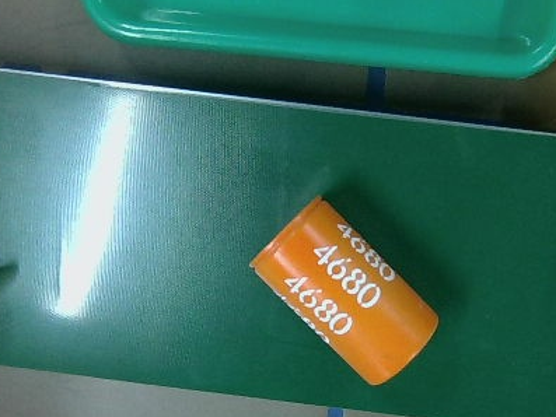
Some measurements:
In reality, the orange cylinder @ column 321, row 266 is 0.045m wide.
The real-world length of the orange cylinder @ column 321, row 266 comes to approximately 0.082m.
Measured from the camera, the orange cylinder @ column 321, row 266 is 0.287m away.
